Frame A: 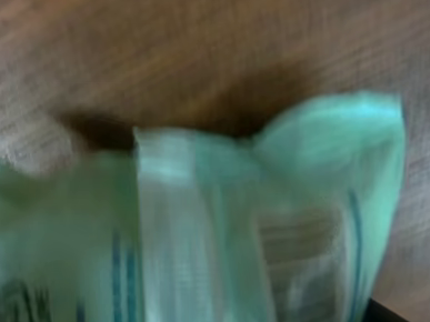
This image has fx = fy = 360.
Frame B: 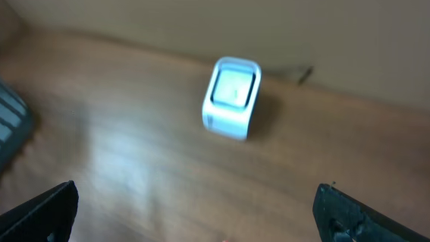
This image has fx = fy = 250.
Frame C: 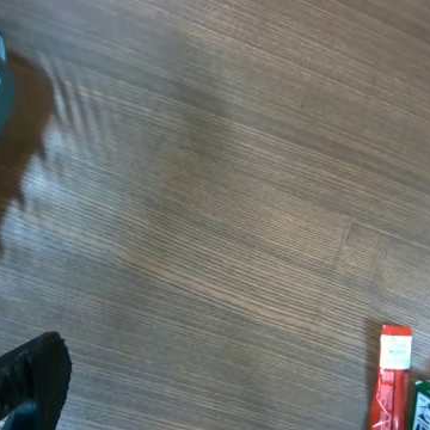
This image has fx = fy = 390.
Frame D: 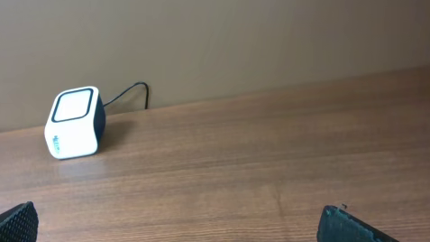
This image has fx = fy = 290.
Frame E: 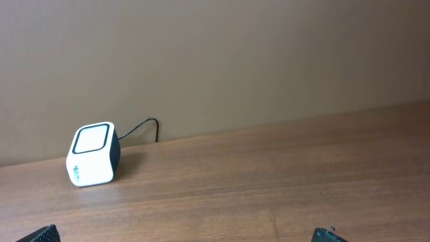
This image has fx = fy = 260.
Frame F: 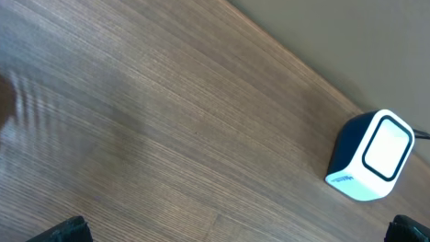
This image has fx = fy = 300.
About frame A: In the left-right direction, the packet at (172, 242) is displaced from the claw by 0.3 cm left.
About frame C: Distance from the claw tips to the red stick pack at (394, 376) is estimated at 25.5 cm.
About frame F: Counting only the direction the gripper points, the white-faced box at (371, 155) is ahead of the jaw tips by 29.3 cm.
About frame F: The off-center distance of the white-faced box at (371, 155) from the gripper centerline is 18.8 cm right.
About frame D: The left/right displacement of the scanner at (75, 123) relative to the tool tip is 17.8 cm left.
